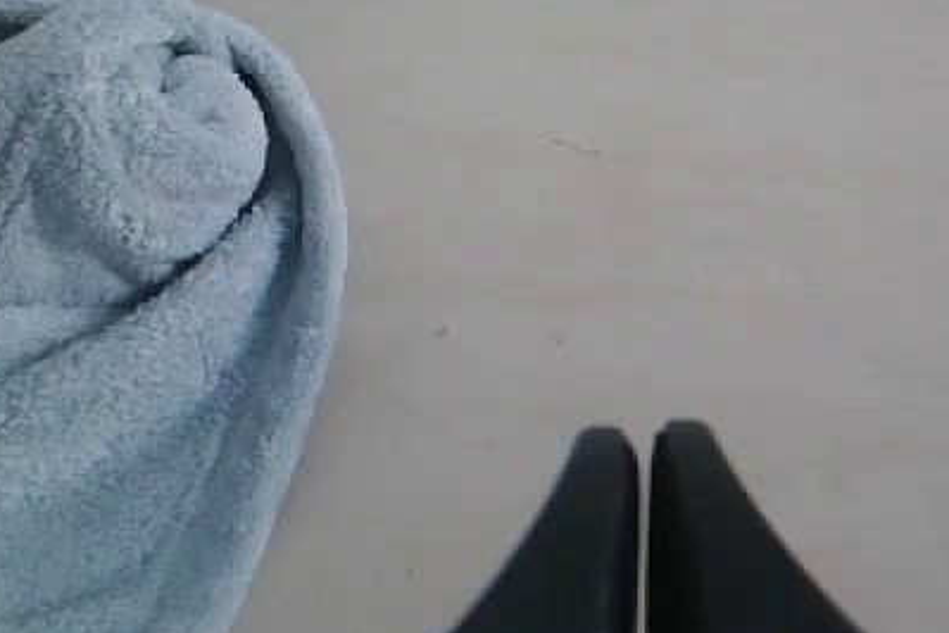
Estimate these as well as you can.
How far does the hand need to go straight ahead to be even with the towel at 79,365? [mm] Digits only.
189

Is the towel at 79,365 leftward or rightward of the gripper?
left

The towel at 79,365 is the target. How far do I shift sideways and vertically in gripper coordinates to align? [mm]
left: 154, down: 86

